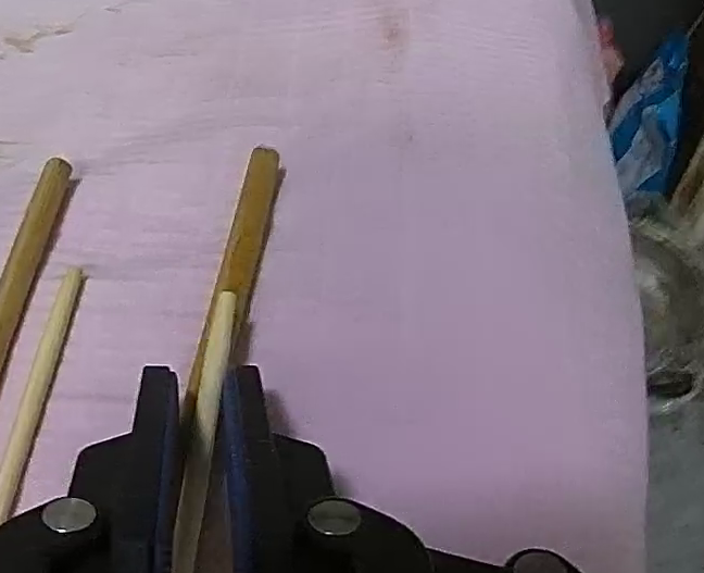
> Please tell me the depth of the spot at (650,250) as seen from the camera.
About 0.911 metres.
> depth check: the spot at (176,427) vs the spot at (449,21), which is farther
The spot at (449,21).
> Could you figure out which of the spot at (694,49) and the spot at (563,191) is farther away?
The spot at (694,49).
> Tell me how far into the scene the spot at (256,154) sits, measured from the camera.
About 0.171 metres.
> Q: distance between the spot at (449,21) and the spot at (176,427)?
About 0.166 metres.
> How far back from the lens is the spot at (539,438)?
About 0.135 metres.
> Give an estimate of the distance between the spot at (563,191) and the spot at (256,154).
About 0.082 metres.
